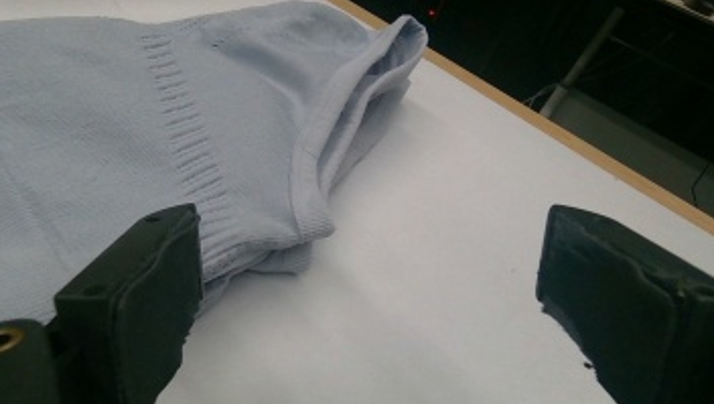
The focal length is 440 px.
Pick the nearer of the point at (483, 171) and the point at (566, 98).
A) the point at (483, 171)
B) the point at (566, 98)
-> A
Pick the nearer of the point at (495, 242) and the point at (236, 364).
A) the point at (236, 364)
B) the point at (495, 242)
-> A
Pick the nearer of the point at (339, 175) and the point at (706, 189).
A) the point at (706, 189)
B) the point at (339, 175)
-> B
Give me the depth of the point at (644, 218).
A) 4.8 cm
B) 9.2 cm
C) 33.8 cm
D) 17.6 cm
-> C
